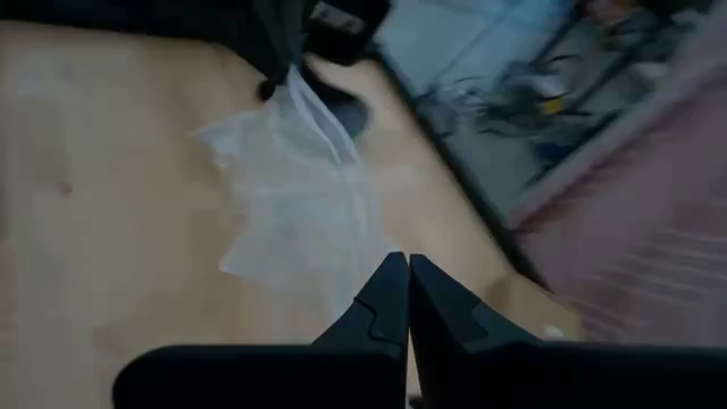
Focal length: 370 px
Query: What's the camera's distance to point x=473, y=22 in millimetres?
Result: 3222
Query: Point x=183, y=155: less than 700 millimeters from camera?
Result: yes
Query: How far does point x=595, y=272 lie from the point of view of this shot in millimetres?
Result: 1003
Query: closer to camera: point x=504, y=28 or point x=536, y=132?
Result: point x=536, y=132
